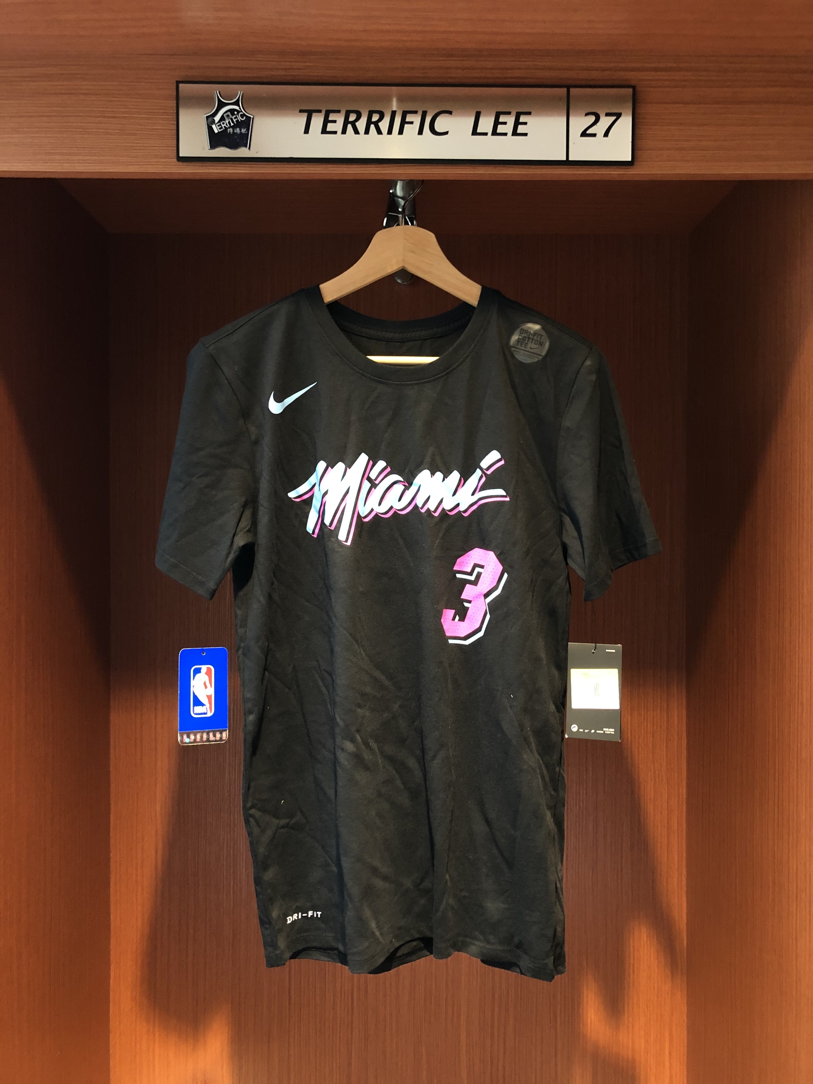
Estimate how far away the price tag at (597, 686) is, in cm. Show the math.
Edges: (595, 643), (592, 739)
Real size ≈ 10.3 cm
Apparent size = sqrt((595 - 592)^2 + (739 - 643)^2) = 96 px
Focal length ≈ 880 px
Depth = focal length * real size / apparent size = 880 * 10.3 / 96 = 94.4 cm
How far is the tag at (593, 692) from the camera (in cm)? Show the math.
Edges: (594, 643), (592, 739)
Real size ≈ 10.3 cm
Apparent size = sqrt((594 - 592)^2 + (739 - 643)^2) = 96 px
Depth = focal length * real size / apparent size = 880 * 10.3 / 96 = 94.4 cm
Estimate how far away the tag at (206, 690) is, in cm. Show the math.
Edges: (203, 647), (203, 743)
Real size ≈ 10.3 cm
Apparent size = 743 - 647 = 96 px
Depth = focal length * real size / apparent size = 880 * 10.3 / 96 = 94.4 cm
